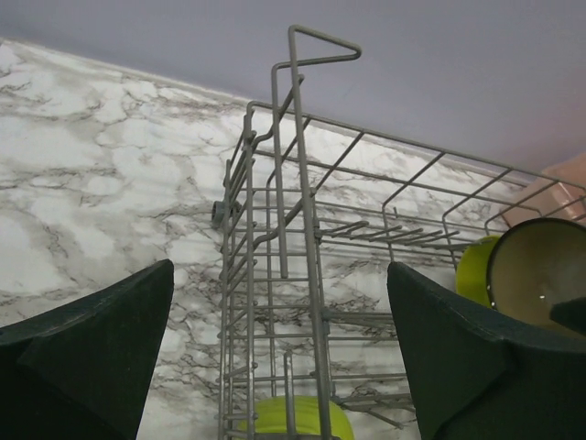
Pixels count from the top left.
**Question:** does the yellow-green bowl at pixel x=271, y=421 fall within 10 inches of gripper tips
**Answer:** yes

